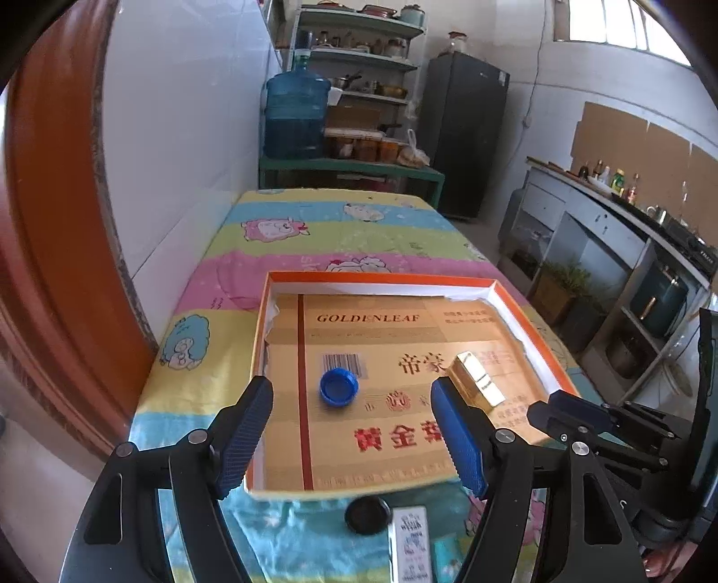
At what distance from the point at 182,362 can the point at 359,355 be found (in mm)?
166

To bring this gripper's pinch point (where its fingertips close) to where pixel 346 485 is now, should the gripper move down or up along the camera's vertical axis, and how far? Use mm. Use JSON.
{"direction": "down", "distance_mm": 86}

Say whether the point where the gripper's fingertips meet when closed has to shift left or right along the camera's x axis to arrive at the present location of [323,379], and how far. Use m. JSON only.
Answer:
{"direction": "left", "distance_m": 0.023}

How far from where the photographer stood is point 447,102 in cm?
156.1

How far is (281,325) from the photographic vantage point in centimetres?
26.6

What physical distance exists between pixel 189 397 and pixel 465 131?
2338 millimetres

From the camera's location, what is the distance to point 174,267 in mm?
278

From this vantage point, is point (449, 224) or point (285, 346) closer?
point (285, 346)

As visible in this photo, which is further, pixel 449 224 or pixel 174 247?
pixel 449 224

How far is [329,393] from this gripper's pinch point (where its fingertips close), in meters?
0.085

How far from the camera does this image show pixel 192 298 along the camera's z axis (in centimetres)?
29.0

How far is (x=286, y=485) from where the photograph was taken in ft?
0.506

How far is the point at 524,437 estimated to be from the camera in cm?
19.6

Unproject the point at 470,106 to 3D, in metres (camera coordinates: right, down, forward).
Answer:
(0.895, -1.549, 1.579)

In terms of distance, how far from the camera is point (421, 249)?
45.7cm

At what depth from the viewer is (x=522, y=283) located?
138.8 centimetres

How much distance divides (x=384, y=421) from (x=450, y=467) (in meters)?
0.065

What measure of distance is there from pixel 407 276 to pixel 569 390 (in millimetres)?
227

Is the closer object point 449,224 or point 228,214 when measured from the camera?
point 228,214

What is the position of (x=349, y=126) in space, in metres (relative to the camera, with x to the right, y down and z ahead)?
(-0.019, -0.794, 1.030)

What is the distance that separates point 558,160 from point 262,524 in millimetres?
2326

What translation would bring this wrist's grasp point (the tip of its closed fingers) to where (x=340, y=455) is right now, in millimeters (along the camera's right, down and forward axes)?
(-9, 71, 47)

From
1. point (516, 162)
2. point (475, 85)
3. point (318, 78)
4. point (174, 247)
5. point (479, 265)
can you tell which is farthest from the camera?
point (516, 162)

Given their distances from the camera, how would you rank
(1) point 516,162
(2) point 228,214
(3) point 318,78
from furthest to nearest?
(1) point 516,162 > (3) point 318,78 > (2) point 228,214

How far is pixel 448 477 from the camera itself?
150mm

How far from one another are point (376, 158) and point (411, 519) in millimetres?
1244

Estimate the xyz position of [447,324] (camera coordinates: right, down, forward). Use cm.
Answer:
(10.6, 2.0, 30.2)
